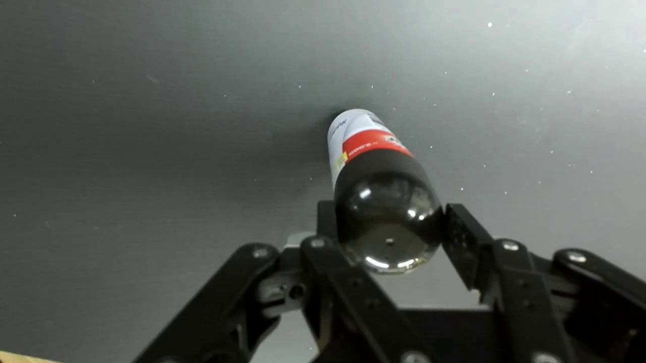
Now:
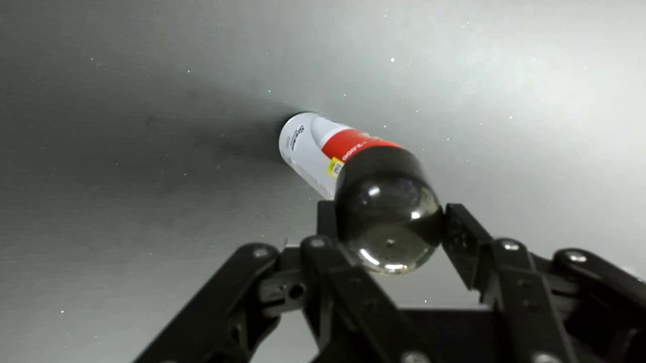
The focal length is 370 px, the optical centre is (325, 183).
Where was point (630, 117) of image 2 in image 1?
out of view
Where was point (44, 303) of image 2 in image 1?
hidden
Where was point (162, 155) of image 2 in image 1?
[289, 165]
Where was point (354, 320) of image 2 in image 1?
on the gripper
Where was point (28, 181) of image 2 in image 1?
[194, 205]
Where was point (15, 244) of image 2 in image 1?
[193, 258]
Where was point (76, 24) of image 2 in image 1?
[210, 71]
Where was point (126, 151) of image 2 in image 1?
[261, 167]
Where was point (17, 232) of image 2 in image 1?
[193, 248]
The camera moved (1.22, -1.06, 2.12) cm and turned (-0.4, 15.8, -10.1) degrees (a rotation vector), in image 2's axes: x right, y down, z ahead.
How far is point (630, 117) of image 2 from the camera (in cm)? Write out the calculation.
Same point in image 1: out of view, so can't triangulate
Estimated depth ≈ 40.8 cm
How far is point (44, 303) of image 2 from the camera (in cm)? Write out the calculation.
Same point in image 1: hidden, so can't triangulate
Estimated depth ≈ 34.6 cm
